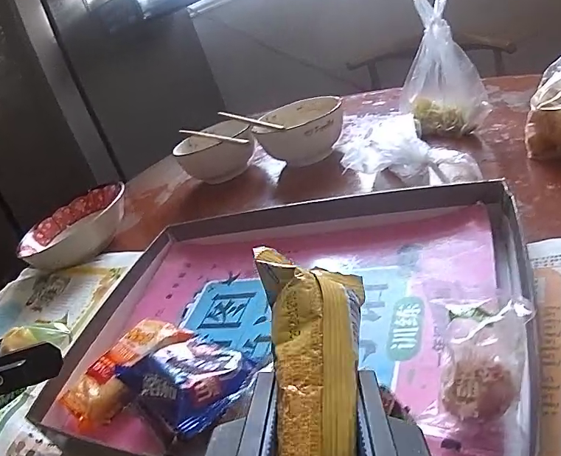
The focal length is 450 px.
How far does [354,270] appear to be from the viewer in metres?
0.315

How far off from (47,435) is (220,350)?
5.44 inches

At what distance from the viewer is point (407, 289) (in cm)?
28.0

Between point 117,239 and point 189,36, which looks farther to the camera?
point 189,36

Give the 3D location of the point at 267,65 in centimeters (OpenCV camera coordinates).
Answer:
(-4.7, -52.6, 139.8)

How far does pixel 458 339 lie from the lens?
17.5cm

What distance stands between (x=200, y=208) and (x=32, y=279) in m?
0.258

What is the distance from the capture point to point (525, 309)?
17.6cm

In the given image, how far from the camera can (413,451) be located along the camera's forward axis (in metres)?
0.082

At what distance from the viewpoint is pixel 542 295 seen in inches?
9.56

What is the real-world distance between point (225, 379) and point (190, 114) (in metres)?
1.200

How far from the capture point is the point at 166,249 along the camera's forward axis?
16.44 inches

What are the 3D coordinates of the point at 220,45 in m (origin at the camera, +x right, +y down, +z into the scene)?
(-0.206, -0.603, 1.402)

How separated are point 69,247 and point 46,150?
62.9 centimetres

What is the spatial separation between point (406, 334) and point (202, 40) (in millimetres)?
1391

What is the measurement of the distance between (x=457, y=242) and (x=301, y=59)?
1.197 m

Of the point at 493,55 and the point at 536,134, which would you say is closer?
the point at 536,134

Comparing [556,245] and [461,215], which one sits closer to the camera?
[556,245]

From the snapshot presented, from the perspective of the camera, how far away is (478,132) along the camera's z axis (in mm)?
477

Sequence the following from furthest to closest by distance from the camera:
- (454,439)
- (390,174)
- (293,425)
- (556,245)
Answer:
(390,174), (556,245), (454,439), (293,425)

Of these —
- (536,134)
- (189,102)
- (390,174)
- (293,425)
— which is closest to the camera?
(293,425)

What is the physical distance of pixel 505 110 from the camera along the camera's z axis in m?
0.512

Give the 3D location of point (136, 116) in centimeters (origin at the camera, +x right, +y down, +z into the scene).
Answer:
(-37.8, -29.3, 111.6)
